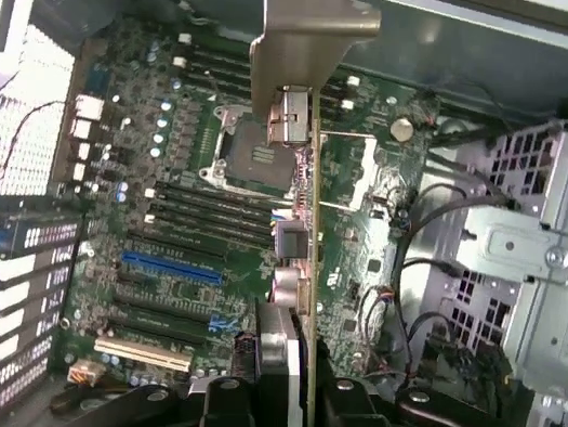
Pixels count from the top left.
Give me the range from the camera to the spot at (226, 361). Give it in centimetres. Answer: About 38.1 centimetres.
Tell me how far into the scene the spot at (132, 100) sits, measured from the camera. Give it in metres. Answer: About 0.370 metres from the camera.
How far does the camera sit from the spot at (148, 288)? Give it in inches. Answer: I'd say 14.8 inches.
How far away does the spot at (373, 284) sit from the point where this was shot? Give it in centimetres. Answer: It's about 38.9 centimetres away.
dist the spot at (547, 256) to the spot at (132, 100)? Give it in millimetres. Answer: Somewhere around 353 millimetres.
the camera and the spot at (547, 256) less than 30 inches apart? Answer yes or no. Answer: yes
